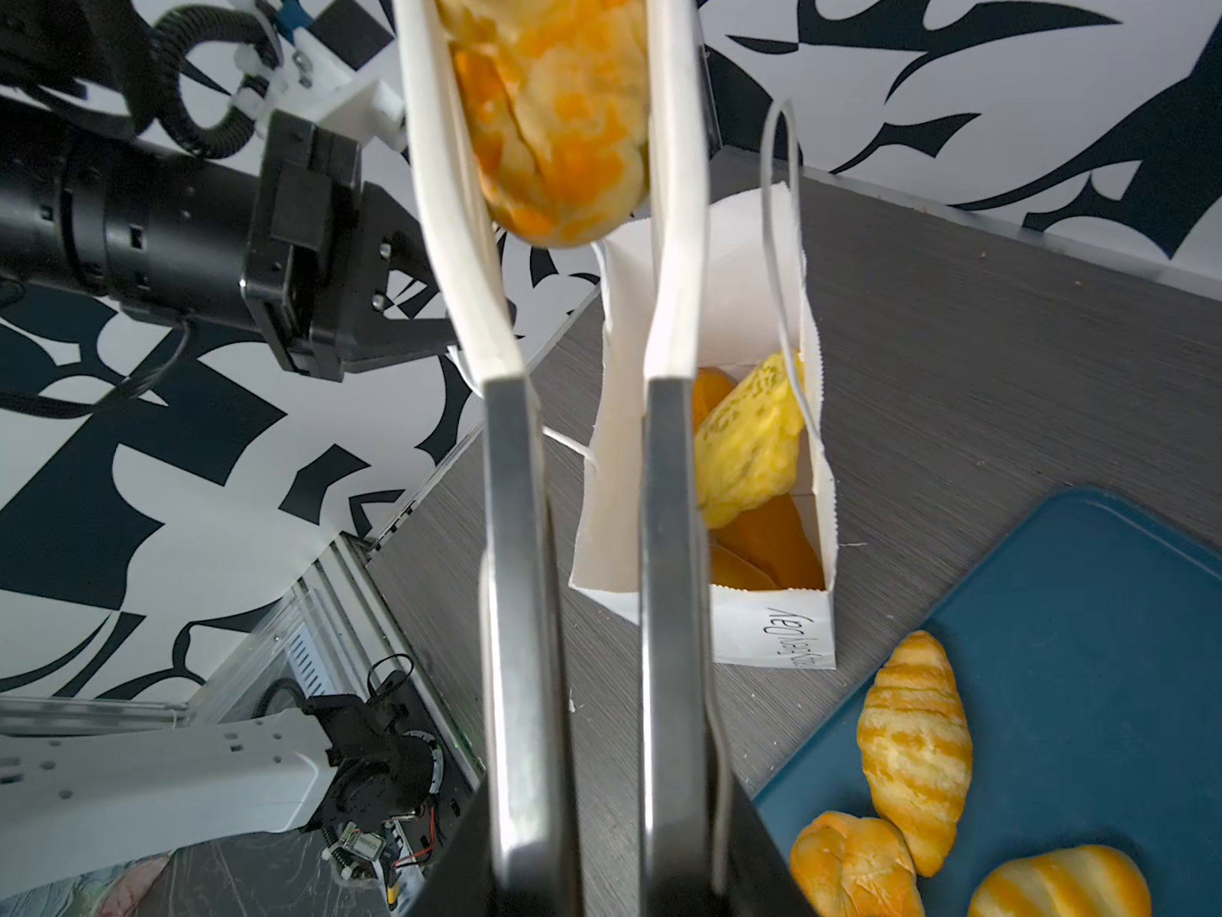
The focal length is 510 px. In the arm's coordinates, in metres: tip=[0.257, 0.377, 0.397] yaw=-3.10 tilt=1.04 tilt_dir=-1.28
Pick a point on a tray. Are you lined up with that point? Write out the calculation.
Tray: at (1170, 701)
Where the gripper would land if lowered vertically: (604, 758)
Offset right in the picture: about 0.242 m
Offset up in the picture: about 0.036 m
Picture right, in the arm's axes = (cos(yaw), sin(yaw)) = (cos(-3.10), sin(-3.10)) = (-0.999, -0.042)
Picture up, in the arm's axes = (-sin(yaw), cos(yaw)) = (0.042, -0.999)
Move = offset right * picture right + offset up * picture up = 0.242 * (-0.999, -0.042) + 0.036 * (0.042, -0.999) = (-0.240, -0.046) m
Goal = tip + move = (0.257, 0.377) + (-0.240, -0.046) = (0.017, 0.331) m
Length of the move = sqrt((-0.240)^2 + (-0.046)^2) = 0.244 m
Lined up (within 0.02 m)? 0.244 >= 0.02, so no
